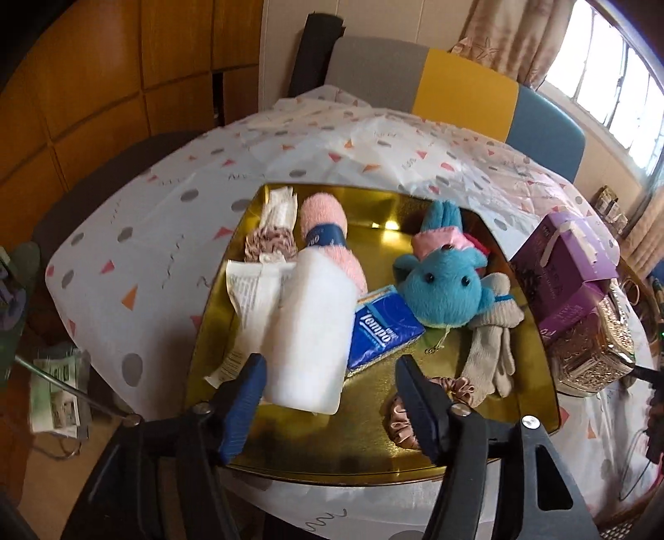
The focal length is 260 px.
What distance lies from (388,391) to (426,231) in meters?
0.17

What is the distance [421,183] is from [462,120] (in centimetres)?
63.0

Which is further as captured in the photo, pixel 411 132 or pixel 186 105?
pixel 186 105

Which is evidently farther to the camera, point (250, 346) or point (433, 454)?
point (250, 346)

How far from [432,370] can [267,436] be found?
0.486 feet

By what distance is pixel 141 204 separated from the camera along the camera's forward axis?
1.074 feet

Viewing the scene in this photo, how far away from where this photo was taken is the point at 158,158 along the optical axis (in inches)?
17.85

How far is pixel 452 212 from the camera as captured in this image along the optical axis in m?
0.25

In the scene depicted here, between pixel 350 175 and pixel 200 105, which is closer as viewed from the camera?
pixel 350 175

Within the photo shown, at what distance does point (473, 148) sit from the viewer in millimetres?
673

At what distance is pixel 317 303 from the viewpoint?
0.17m

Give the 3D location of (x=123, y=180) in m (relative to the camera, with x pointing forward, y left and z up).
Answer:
(0.394, 0.469, 0.249)

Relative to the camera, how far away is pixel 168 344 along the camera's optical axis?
0.641ft

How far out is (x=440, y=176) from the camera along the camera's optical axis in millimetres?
453

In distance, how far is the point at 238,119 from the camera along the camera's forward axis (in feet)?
3.52

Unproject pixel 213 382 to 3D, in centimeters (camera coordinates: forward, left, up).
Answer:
(15.6, 8.1, -6.4)

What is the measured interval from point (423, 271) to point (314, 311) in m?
0.10

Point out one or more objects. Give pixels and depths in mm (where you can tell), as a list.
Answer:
- glittering box (594, 345)
- blue Tempo tissue pack (384, 328): 195 mm
- gold tray (535, 374): 167 mm
- mauve ruffled scrunchie (268, 245): 221 mm
- white printed packet (249, 299): 176 mm
- white block (311, 332): 157 mm
